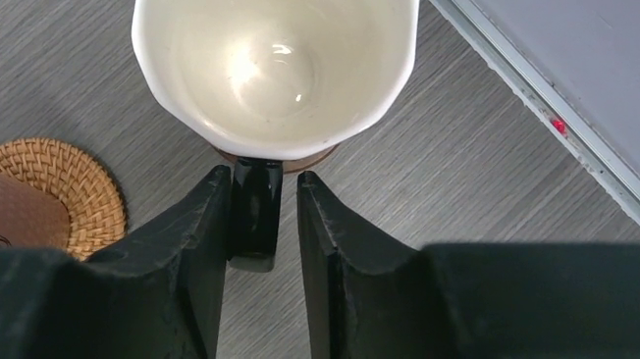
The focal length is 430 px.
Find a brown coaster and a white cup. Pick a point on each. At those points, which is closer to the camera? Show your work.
Brown coaster: pixel (41, 162), depth ≈ 22.9 cm
White cup: pixel (275, 20), depth ≈ 14.7 cm
Depths: 14.7 < 22.9
Answer: white cup
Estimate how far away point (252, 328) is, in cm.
22.7
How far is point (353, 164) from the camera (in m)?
0.235
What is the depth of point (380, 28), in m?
0.123
